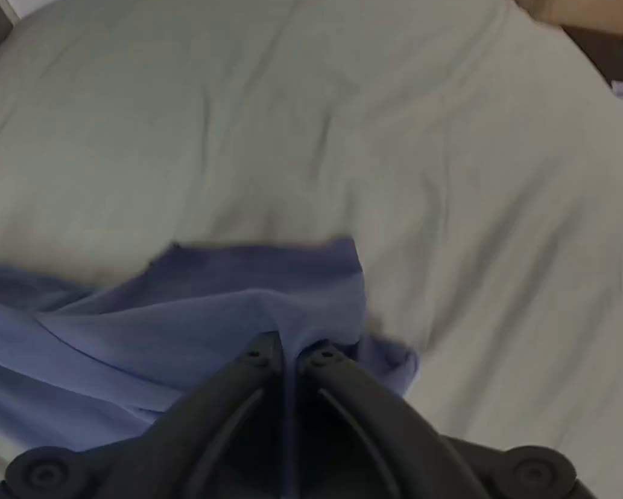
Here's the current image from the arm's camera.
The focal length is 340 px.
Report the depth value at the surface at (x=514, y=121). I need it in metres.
0.299

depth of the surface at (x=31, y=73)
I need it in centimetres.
48.2

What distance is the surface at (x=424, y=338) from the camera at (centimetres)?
23.5

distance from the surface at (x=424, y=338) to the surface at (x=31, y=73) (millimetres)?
818

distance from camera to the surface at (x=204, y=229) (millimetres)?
286

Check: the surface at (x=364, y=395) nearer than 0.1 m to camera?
yes

